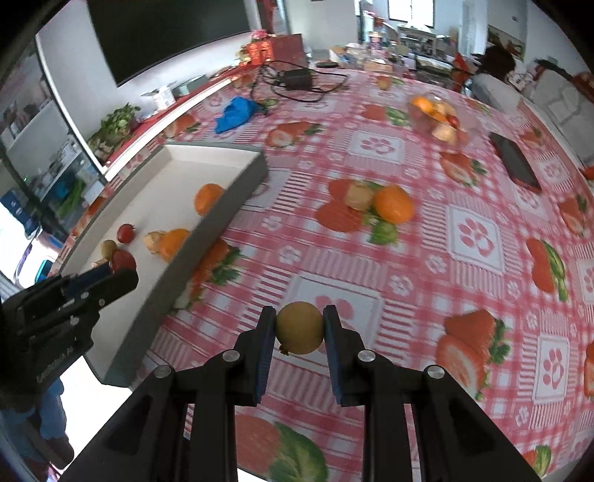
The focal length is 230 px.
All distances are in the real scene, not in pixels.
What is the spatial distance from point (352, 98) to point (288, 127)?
0.175 meters

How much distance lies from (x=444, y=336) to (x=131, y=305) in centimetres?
28.3

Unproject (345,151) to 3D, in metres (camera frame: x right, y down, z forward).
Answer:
(0.059, -0.131, 0.271)

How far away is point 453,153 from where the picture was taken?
0.256 meters

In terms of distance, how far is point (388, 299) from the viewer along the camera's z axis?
16.5 centimetres

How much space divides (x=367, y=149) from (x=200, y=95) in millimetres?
1964

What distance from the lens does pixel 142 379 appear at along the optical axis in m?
0.146

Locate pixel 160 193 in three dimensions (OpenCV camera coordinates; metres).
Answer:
(-0.195, -0.084, 0.273)

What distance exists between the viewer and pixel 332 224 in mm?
209

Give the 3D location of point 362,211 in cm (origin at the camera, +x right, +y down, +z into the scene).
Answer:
(6.1, -4.0, 21.3)

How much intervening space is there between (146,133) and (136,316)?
5.563 ft

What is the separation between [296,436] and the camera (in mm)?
118

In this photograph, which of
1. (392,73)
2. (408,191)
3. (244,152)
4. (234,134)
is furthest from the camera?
(392,73)

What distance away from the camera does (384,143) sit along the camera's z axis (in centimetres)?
27.5

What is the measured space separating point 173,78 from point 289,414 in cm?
237.4

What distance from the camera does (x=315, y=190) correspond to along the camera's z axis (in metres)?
0.236

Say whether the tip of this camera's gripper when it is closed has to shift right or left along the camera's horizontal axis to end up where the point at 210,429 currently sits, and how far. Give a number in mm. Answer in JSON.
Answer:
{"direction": "left", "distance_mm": 24}

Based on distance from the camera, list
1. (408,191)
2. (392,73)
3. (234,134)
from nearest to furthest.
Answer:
(408,191), (234,134), (392,73)

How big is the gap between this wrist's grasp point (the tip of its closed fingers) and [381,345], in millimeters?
67

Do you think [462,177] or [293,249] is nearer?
[293,249]

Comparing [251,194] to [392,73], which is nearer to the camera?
[251,194]

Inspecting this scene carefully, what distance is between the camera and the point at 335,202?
224 millimetres

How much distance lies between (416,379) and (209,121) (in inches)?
20.10

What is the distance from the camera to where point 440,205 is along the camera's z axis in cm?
20.8

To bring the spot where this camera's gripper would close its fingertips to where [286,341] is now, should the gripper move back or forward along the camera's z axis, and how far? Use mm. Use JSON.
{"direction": "back", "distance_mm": 22}

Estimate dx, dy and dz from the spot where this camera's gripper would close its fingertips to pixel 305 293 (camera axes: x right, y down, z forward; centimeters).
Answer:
(0.4, -0.5, 4.8)

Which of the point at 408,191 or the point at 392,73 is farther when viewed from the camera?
the point at 392,73
